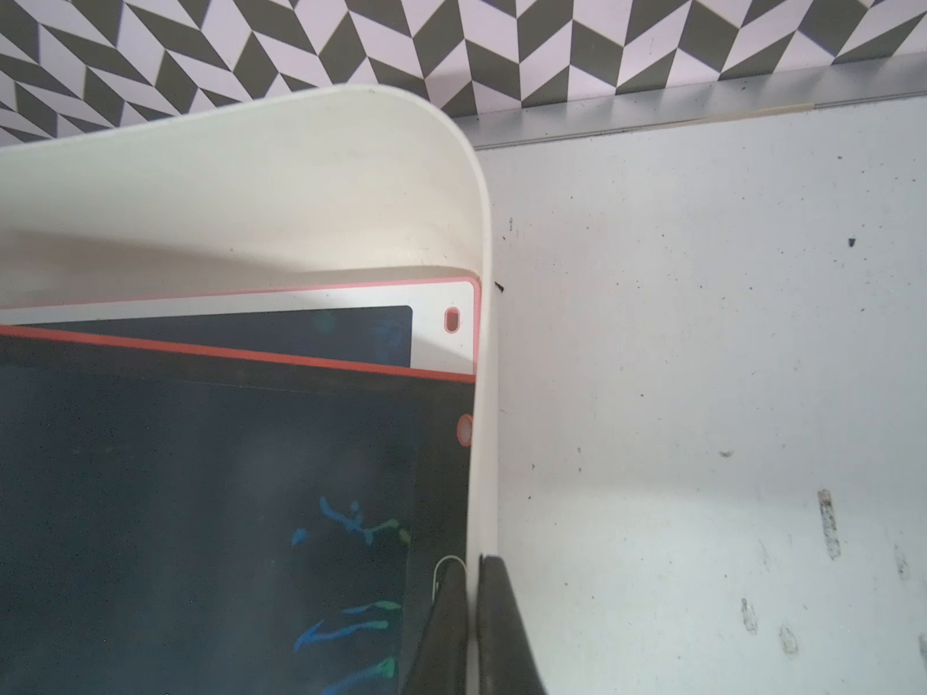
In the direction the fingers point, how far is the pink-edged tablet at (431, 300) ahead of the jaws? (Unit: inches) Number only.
3.8
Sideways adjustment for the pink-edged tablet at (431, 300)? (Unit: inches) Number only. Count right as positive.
-0.2
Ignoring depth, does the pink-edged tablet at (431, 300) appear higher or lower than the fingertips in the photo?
higher
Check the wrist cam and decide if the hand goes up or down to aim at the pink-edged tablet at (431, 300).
up
